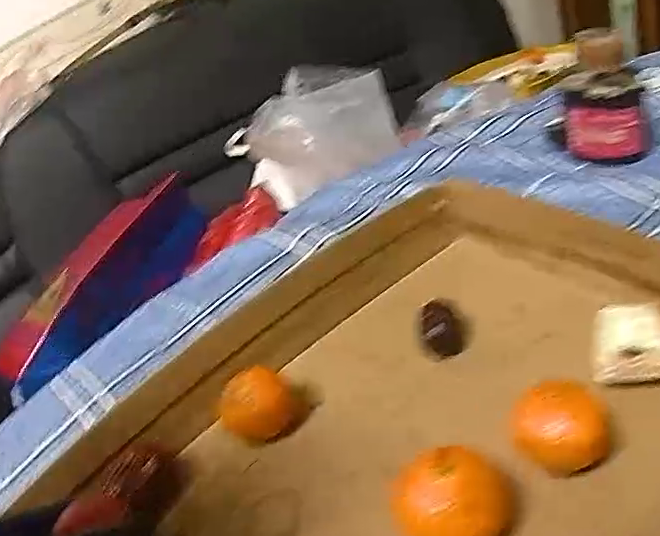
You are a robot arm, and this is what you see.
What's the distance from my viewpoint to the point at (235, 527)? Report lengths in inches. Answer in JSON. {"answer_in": 8.6}
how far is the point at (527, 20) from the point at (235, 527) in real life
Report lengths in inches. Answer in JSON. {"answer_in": 59.2}
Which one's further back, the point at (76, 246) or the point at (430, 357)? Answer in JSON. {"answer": "point at (76, 246)"}
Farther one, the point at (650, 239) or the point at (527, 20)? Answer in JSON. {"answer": "point at (527, 20)"}
